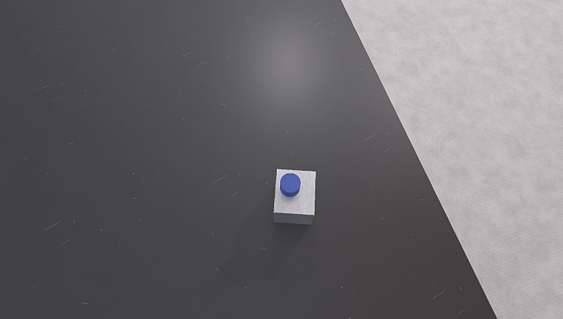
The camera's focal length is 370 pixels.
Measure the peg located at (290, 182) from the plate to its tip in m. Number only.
0.024

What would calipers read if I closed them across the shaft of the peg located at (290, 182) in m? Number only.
0.032

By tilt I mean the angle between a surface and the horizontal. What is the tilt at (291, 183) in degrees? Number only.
0

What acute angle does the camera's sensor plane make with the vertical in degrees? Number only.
67

